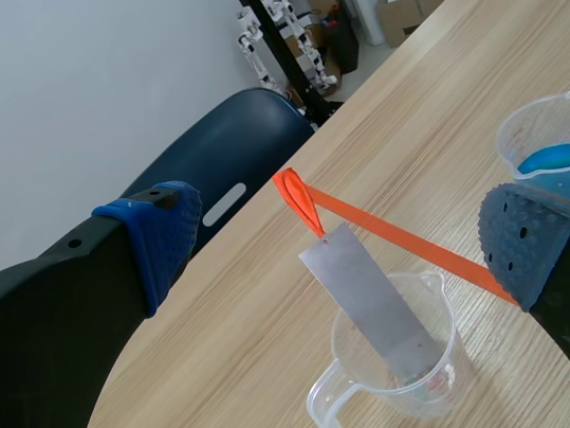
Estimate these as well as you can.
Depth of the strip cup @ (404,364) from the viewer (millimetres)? 344 mm.
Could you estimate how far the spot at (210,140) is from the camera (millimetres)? It's roughly 787 mm from the lens.
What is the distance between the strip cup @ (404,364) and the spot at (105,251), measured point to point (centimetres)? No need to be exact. Estimated: 31 cm.
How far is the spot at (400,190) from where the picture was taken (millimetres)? I'd say 506 mm.
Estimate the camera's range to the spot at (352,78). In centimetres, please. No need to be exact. I'd say 236 cm.
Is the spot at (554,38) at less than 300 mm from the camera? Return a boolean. false
